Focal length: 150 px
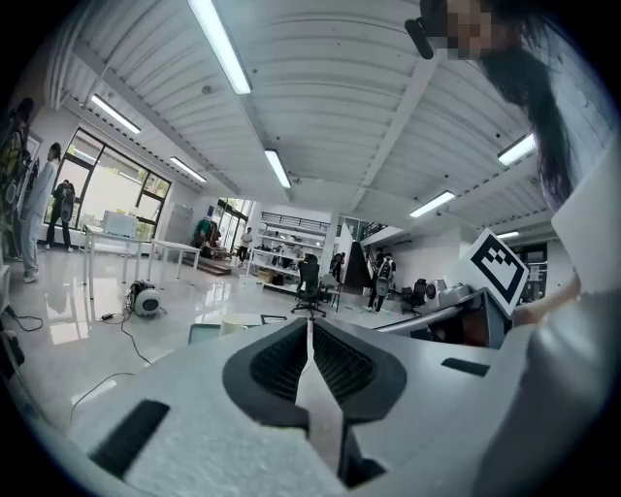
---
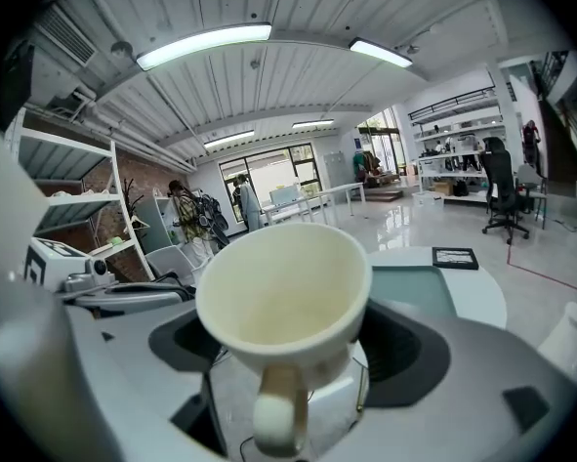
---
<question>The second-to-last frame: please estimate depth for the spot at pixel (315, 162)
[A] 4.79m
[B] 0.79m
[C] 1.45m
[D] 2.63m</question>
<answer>[D]</answer>
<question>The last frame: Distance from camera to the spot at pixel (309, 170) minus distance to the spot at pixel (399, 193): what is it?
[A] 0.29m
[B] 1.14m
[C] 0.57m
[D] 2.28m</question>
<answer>[B]</answer>
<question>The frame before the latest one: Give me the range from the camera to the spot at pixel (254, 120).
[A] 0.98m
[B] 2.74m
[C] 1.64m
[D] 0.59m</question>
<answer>[C]</answer>
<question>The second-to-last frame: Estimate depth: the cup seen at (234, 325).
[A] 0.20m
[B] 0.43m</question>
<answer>[B]</answer>
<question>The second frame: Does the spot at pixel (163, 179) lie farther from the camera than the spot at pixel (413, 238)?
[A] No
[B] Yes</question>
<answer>[B]</answer>
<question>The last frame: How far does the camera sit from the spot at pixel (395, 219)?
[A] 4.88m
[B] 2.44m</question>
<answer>[B]</answer>
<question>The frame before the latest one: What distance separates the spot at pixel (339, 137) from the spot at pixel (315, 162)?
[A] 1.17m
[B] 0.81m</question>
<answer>[B]</answer>
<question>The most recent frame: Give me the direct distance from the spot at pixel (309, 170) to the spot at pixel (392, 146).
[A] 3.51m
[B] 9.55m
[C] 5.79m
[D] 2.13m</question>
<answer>[A]</answer>
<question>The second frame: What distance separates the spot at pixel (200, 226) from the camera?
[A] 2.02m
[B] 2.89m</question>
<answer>[A]</answer>
